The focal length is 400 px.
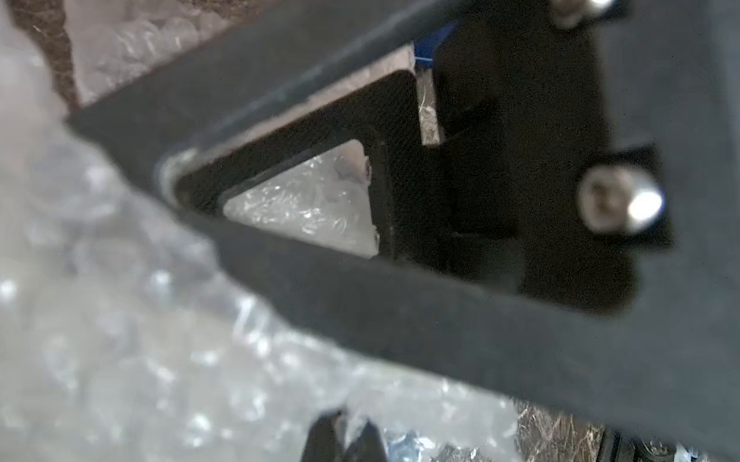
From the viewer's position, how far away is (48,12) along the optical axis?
0.446 feet

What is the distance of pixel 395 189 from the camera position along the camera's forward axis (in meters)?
0.114

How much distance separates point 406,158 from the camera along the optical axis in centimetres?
11.5

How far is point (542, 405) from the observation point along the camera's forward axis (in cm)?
4.3

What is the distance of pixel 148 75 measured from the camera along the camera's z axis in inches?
1.66

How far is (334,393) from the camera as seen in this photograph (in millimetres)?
122
